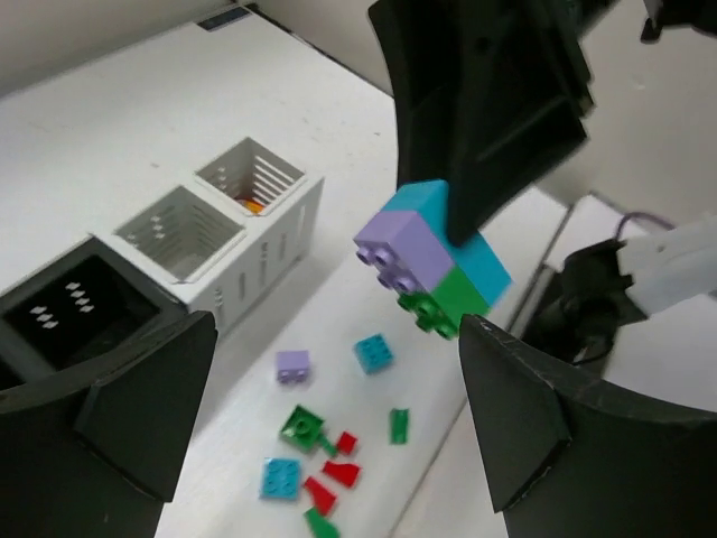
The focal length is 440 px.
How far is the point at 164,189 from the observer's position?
0.389 m

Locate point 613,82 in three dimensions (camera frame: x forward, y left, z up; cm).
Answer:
(61.2, -37.0, 26.8)

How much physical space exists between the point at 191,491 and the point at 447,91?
0.377 meters

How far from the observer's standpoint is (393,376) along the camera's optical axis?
0.483 meters

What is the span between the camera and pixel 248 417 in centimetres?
42.7

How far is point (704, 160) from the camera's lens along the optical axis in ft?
1.993

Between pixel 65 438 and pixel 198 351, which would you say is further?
pixel 198 351

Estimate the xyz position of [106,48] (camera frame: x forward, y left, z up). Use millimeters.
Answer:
(678, 379, 350)

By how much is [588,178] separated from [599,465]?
0.768m

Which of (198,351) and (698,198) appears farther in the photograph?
(698,198)

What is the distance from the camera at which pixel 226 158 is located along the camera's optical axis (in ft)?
1.431

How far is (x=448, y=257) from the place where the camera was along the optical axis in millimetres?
192

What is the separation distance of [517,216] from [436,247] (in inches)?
20.58

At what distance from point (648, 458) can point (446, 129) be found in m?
0.200

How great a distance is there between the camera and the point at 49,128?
56.3cm

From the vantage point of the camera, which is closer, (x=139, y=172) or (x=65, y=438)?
(x=65, y=438)

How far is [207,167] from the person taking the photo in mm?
418
